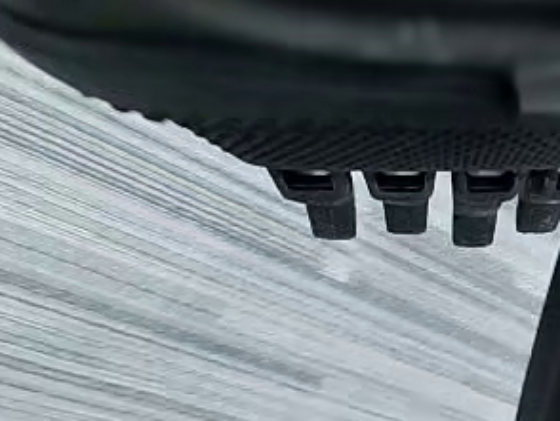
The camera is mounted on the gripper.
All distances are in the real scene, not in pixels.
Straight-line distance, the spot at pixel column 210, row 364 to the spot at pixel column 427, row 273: 29.1cm.
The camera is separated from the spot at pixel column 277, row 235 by 67.3cm.
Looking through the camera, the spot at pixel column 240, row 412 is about 61.6cm away.
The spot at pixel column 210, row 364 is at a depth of 62.0cm.
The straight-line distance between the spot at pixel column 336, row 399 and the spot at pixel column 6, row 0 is 63.9cm.
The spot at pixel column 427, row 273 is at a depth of 72.1cm.
